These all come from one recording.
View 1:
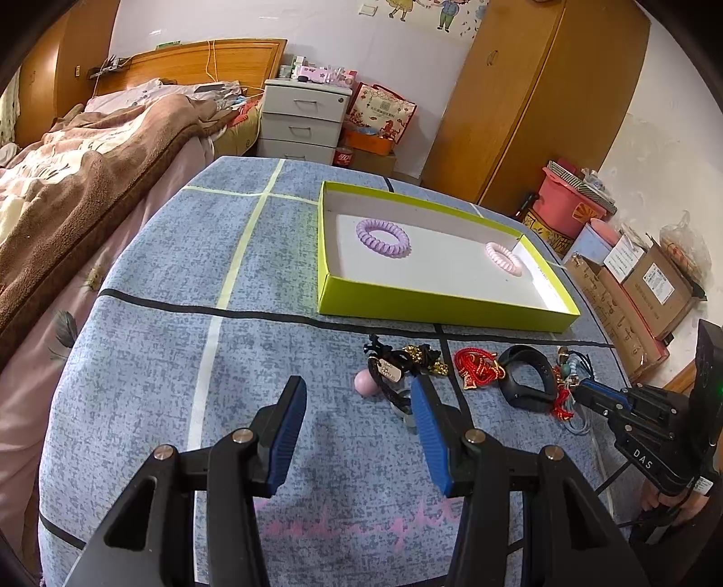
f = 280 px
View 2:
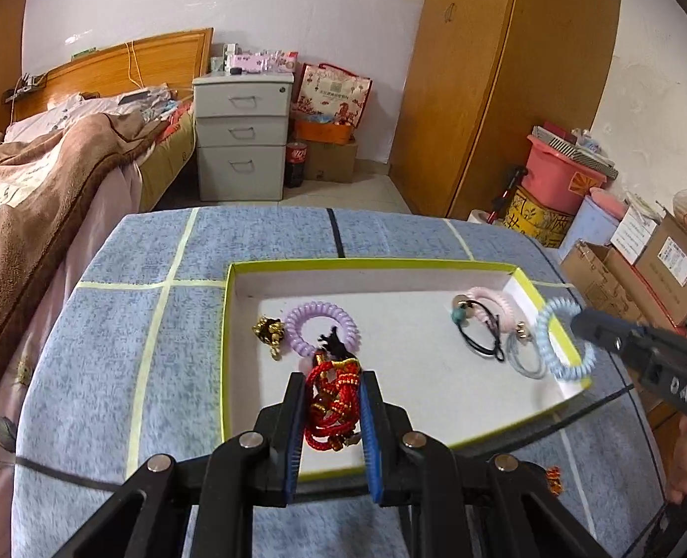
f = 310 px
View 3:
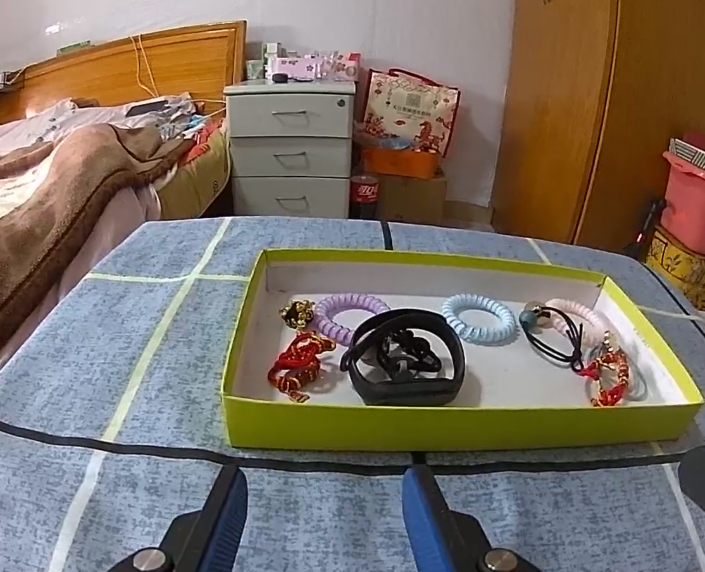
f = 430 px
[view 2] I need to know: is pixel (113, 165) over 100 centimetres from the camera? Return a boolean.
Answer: False
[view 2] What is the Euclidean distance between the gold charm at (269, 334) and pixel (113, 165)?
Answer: About 64.4 centimetres.
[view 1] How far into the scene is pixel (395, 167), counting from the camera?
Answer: About 168.2 centimetres.
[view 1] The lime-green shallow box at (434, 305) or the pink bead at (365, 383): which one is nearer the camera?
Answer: The closer one is the pink bead.
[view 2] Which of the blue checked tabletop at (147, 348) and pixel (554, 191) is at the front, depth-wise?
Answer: The blue checked tabletop at (147, 348) is closest.
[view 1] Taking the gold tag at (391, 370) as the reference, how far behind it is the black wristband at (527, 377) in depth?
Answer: I'd say 3.9 centimetres.
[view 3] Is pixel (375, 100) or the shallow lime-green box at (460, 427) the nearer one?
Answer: It's the shallow lime-green box at (460, 427).
